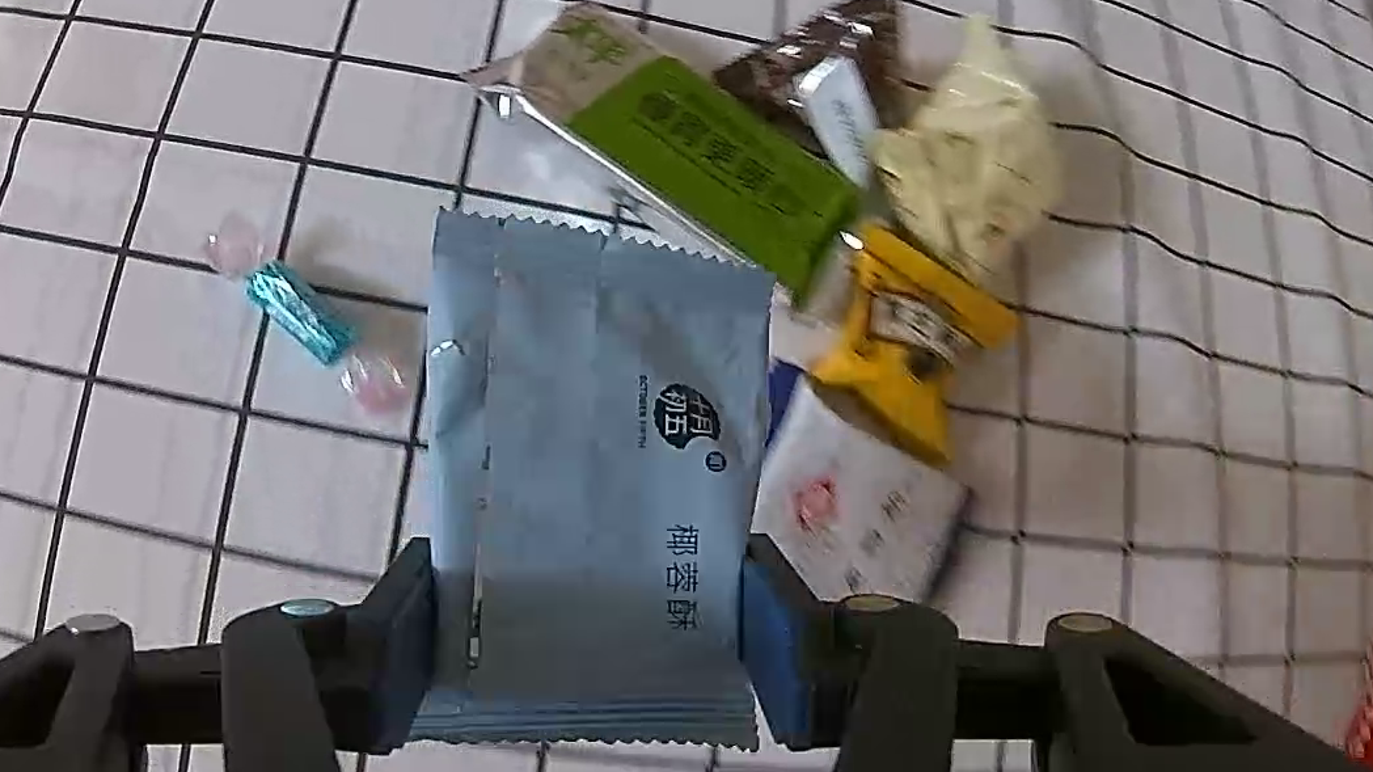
The teal wrapped candy, compared to the dark brown wrapper, appears on the left side in the image.
Since the teal wrapped candy won't move, the yellow packet at (915, 330) must go to the left in the image to meet it.
Considering only the image's vertical axis, the way the white packet at (862, 517) lies from the dark brown wrapper is down.
The way the white packet at (862, 517) must go, vertically in the frame, to land at the teal wrapped candy is up.
In this photo, the way the white packet at (862, 517) must go, left or right, to reach the teal wrapped candy is left.
